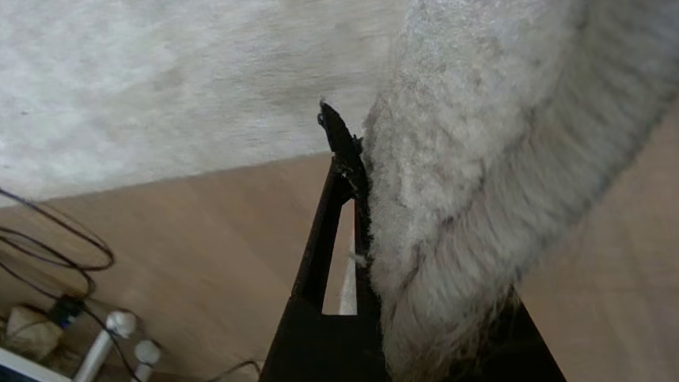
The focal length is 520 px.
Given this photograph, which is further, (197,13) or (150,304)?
(150,304)

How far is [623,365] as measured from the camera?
664 millimetres

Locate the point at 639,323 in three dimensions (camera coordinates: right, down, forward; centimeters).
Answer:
(33.9, 14.9, 58.1)

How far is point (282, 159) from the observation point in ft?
1.677

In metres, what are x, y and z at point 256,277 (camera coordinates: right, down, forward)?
(-0.121, 0.126, 0.760)

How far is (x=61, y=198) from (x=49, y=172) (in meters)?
0.066

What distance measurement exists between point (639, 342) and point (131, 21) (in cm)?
64.2

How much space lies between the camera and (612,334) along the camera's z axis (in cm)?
61.4

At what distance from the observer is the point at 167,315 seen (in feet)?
3.393

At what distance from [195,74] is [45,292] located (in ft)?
3.037

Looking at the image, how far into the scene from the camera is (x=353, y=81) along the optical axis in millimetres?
404

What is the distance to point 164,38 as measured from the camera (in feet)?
1.399

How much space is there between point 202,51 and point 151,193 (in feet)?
0.911

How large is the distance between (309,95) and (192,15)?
0.110m

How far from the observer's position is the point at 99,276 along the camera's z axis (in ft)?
3.172

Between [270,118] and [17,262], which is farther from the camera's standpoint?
[17,262]

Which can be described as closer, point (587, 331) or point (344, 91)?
point (344, 91)

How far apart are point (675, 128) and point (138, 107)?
18.39 inches

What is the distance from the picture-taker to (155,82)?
1.557 ft

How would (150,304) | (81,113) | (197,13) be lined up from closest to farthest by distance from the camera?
(197,13) < (81,113) < (150,304)

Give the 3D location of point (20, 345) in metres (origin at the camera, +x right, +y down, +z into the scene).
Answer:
(-0.817, 0.395, 1.332)

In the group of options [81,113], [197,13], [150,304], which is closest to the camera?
[197,13]

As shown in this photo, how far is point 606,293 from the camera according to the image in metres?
0.553
